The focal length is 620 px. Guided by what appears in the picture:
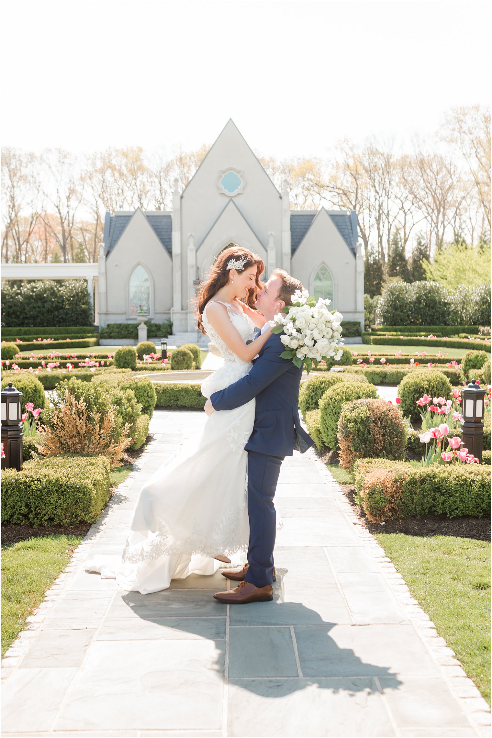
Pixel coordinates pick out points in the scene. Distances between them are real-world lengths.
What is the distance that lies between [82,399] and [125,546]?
10.1ft

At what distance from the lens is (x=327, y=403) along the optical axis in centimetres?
784

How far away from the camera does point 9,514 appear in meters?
5.27

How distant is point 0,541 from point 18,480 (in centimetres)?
58

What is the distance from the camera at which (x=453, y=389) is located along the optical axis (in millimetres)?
10312

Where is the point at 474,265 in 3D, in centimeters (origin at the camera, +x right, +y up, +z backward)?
(1325, 599, -3578)

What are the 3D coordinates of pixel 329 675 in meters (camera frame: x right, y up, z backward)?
(0.40, -1.44, -2.90)

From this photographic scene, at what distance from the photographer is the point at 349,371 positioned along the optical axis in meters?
14.3

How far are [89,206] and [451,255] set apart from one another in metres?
26.4

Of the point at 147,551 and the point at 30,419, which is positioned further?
the point at 30,419

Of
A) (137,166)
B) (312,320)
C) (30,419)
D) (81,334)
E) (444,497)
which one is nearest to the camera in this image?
(312,320)

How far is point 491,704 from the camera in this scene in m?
2.67

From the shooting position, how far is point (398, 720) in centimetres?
255

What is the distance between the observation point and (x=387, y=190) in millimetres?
44344

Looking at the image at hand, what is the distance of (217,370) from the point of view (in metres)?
4.19

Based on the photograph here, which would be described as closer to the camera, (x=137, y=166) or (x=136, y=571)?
(x=136, y=571)

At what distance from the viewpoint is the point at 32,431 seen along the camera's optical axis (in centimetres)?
774

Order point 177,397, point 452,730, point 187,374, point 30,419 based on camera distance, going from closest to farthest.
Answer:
point 452,730
point 30,419
point 177,397
point 187,374

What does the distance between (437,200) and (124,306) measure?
2416cm

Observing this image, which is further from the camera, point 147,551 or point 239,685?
point 147,551

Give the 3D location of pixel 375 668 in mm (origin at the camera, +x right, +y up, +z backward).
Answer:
(625, -1445, -2967)

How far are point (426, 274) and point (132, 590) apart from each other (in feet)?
125

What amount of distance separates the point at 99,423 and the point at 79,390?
43 centimetres
